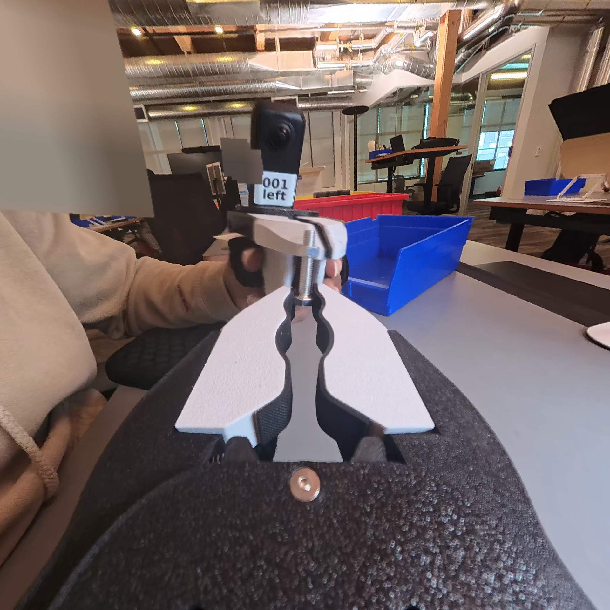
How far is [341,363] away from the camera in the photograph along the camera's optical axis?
0.082 metres

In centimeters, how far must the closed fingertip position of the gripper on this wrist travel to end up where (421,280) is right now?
33.3

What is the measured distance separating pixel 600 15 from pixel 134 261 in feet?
19.127

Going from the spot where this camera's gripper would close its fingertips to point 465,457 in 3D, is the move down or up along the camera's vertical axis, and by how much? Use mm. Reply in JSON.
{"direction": "down", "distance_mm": 43}

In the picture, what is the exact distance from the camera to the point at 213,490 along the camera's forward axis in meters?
0.049

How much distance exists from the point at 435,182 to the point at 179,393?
4861 mm

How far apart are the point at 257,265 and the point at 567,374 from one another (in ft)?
1.009

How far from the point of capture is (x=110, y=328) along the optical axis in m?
0.342

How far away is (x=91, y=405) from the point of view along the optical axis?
27.0 centimetres

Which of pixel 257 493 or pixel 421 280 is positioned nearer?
pixel 257 493

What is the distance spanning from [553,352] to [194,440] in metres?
0.364

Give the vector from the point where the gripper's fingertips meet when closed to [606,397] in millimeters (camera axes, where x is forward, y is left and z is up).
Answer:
(74, -257, -87)

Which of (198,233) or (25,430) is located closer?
(25,430)

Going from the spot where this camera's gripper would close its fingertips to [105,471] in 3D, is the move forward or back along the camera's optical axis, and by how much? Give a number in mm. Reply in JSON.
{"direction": "back", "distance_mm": 89}

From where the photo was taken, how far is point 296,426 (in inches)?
8.65

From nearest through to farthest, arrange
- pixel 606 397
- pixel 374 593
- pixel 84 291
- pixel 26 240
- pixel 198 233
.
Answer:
pixel 374 593 → pixel 606 397 → pixel 26 240 → pixel 84 291 → pixel 198 233

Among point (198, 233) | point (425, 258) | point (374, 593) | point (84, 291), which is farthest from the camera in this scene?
point (198, 233)

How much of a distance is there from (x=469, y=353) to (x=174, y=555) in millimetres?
320

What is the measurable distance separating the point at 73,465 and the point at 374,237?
623 millimetres

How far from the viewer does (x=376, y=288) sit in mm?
359

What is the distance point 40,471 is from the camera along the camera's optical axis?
17.5cm

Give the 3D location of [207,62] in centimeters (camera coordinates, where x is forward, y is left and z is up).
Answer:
(425.2, 162.3, 403.5)

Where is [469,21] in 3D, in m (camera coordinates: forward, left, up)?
(3.567, -2.296, 3.957)

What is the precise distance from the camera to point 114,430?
233 millimetres

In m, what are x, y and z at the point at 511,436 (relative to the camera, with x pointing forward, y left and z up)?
(0.195, -0.157, -0.100)

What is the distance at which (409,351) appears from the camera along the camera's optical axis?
0.283 feet
